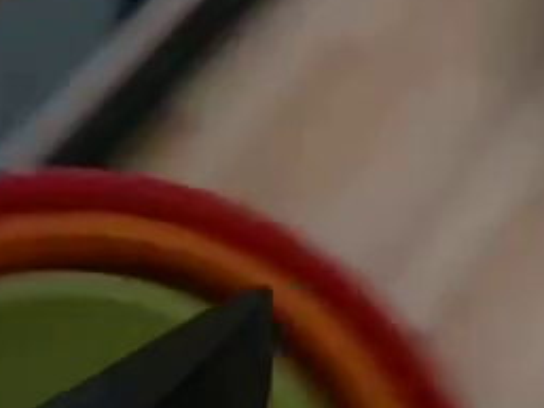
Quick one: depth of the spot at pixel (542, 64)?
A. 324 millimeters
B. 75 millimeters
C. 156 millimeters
A. 324 millimeters
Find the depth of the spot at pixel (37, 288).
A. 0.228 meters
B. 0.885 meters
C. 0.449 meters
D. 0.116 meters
A. 0.228 meters
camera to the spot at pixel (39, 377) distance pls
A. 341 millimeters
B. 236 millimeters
B. 236 millimeters
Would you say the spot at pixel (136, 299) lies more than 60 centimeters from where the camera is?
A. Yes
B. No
B. No
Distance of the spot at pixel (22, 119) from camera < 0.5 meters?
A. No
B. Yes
B. Yes
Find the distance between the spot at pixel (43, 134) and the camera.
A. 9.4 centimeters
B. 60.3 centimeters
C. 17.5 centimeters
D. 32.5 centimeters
D. 32.5 centimeters
